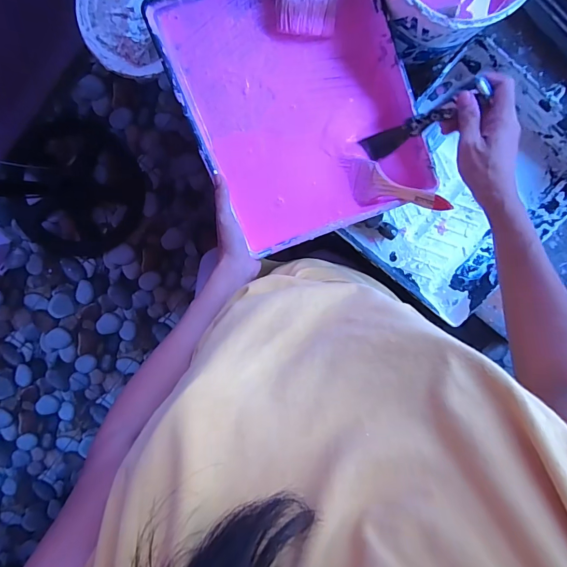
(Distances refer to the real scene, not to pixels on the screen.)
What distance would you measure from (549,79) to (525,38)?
0.08 metres

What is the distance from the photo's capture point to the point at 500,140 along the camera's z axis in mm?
375

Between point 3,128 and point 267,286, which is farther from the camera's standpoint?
point 3,128

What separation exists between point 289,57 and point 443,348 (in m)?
0.43

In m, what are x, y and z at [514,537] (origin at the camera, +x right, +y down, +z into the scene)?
(0.094, 0.102, 0.167)

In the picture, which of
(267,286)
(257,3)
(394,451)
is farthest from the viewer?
(257,3)

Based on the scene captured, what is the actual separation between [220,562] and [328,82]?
1.671 ft

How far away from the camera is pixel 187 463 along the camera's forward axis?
0.20 metres

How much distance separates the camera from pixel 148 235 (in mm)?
1347

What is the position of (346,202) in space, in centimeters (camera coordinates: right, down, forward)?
(9.0, -12.0, 54.1)

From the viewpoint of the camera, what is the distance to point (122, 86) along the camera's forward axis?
46.20 inches

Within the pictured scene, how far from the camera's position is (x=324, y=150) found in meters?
0.52

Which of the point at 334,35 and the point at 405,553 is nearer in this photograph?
the point at 405,553

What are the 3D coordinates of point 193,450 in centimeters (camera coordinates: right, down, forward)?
(-4.7, 8.6, 20.6)

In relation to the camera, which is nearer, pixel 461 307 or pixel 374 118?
pixel 374 118

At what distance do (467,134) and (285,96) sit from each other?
0.24 metres

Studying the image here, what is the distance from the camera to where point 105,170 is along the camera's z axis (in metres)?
1.25

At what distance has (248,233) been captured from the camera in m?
0.54

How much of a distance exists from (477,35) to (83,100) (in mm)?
1178

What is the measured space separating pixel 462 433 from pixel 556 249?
1.979ft

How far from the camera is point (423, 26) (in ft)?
1.37

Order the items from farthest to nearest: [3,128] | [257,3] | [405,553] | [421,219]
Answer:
[3,128] → [421,219] → [257,3] → [405,553]

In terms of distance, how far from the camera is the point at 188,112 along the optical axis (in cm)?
46.1
